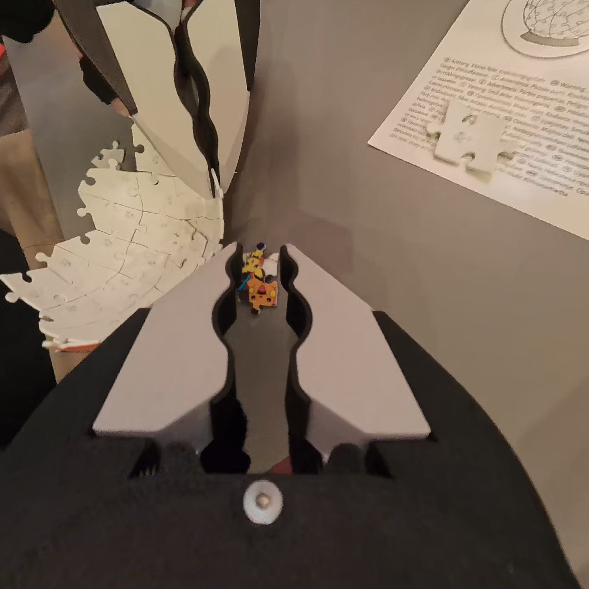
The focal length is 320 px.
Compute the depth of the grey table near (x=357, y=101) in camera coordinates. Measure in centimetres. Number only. 18.4
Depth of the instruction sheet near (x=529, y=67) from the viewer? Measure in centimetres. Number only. 15.4
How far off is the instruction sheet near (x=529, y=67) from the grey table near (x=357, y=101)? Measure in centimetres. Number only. 7.7
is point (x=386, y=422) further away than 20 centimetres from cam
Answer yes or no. no
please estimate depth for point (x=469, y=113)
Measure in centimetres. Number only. 16.0
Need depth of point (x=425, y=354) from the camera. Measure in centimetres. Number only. 8.6
